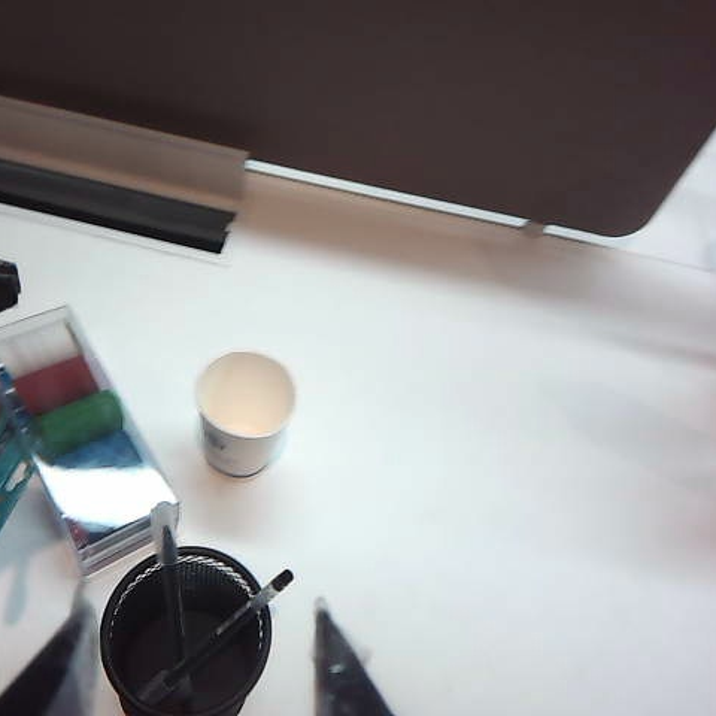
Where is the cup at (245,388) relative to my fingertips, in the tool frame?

1.3 cm to the left, 19.4 cm down, 34.2 cm forward

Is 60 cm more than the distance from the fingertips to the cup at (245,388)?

yep

